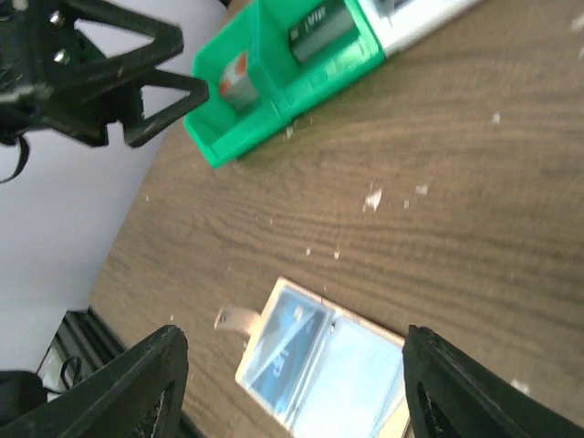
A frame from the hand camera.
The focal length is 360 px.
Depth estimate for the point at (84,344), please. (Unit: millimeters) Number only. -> 561
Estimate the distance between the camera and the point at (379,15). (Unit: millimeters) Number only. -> 317
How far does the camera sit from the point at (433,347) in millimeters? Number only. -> 81
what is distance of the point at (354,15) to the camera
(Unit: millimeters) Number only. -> 325
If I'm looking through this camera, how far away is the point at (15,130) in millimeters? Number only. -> 233
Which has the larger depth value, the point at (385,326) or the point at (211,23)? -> point at (211,23)
